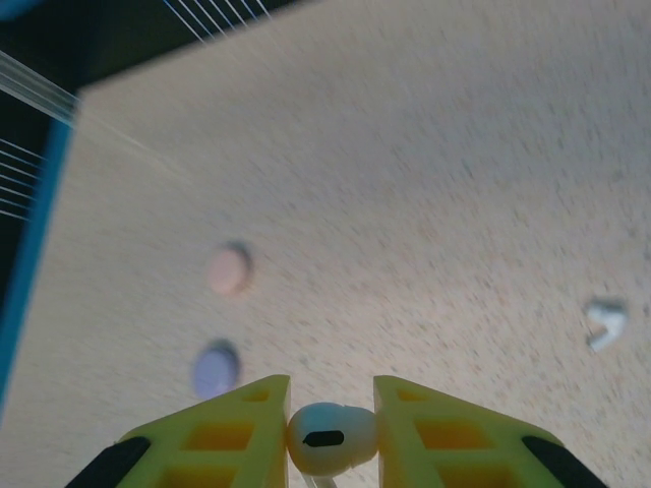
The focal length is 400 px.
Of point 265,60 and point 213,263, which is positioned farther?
point 265,60

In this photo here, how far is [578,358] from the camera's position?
0.265 m

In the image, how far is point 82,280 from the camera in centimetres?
52.4

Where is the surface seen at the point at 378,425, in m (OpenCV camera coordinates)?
(0.011, 0.036, 0.081)

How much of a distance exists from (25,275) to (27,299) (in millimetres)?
47

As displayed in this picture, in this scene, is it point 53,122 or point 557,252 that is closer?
point 557,252

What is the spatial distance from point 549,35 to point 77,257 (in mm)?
604

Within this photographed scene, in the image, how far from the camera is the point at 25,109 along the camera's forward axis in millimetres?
658

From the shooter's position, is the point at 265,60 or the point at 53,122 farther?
the point at 53,122

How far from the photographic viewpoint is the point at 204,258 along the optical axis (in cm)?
43.8

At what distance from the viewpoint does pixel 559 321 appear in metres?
0.275

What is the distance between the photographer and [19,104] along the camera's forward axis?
25.55 inches

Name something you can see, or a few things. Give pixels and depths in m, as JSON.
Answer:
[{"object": "bench", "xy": [427, 153], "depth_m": 0.355}, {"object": "white earbud", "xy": [328, 439], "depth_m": 0.080}]

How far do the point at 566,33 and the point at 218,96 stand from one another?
0.382 m

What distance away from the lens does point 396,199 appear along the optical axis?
35.6 centimetres

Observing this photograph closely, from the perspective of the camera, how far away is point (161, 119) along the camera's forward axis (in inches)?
21.47

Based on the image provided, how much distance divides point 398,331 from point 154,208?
1.141 ft

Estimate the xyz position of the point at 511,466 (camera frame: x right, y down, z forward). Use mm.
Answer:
(26, 31, 57)
